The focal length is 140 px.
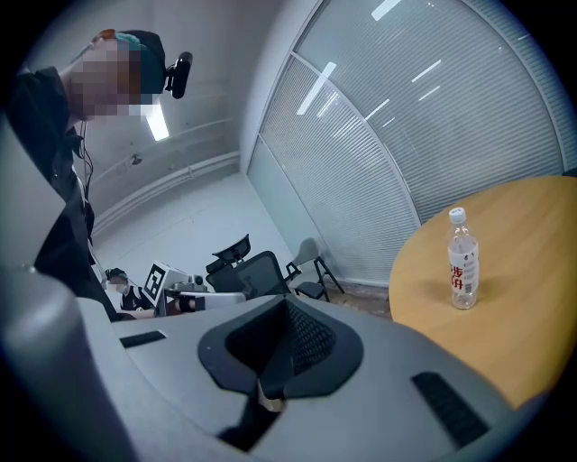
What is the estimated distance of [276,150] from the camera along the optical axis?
1.597 m

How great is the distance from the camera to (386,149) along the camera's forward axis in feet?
2.265

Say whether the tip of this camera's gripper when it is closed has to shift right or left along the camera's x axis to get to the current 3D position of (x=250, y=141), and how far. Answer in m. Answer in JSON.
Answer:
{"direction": "left", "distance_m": 0.623}

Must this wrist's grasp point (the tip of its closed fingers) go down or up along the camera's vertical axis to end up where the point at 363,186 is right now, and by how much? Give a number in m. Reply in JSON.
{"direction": "up", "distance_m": 0.395}

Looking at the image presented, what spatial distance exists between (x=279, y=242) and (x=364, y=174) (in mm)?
1954

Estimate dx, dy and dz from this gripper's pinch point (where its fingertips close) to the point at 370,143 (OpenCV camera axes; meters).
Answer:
(0.567, -0.643, 0.650)

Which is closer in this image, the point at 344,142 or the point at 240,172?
the point at 344,142

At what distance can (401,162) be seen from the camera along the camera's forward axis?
2.152 feet

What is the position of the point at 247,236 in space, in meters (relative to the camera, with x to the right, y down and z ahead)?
(-0.341, 0.059, 1.107)

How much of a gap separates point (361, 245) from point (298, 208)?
0.915 metres

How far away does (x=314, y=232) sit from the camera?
5.777 feet

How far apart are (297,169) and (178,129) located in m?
2.376

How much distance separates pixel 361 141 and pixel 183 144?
9.605 feet

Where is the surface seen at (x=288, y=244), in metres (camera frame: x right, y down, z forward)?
(-0.010, 0.268, 2.544)

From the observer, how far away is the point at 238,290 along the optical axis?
0.905 meters

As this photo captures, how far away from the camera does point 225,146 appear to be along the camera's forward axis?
2570mm

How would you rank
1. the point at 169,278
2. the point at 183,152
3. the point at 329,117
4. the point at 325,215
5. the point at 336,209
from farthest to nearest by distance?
the point at 183,152
the point at 325,215
the point at 336,209
the point at 329,117
the point at 169,278

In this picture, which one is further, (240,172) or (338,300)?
(240,172)

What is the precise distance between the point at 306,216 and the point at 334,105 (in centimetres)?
122.7

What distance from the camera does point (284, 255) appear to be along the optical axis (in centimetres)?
256.7

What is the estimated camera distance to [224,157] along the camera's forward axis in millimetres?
2383

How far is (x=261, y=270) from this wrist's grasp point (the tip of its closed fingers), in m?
0.932

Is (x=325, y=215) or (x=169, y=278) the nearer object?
(x=169, y=278)

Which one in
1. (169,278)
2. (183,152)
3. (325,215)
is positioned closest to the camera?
(169,278)

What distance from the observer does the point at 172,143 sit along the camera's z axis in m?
1.808

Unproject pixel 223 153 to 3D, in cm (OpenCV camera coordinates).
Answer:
(-144.9, -168.2, 263.6)

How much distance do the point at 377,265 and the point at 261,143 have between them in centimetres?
211.6
